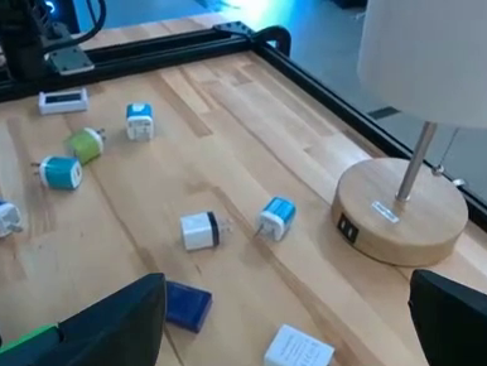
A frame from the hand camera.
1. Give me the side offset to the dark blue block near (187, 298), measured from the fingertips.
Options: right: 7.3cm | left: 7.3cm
left: 7.3cm
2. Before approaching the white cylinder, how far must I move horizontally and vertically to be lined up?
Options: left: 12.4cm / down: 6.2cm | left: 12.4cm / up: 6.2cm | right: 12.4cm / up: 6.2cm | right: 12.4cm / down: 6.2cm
right: 12.4cm / up: 6.2cm
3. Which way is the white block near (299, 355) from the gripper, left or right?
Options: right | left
right
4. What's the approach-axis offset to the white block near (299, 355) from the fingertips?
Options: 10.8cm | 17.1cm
17.1cm
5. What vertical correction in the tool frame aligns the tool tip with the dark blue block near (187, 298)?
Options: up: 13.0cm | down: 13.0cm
down: 13.0cm
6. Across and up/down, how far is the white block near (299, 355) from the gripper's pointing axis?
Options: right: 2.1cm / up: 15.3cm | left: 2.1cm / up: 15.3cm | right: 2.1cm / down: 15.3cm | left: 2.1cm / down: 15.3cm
right: 2.1cm / down: 15.3cm
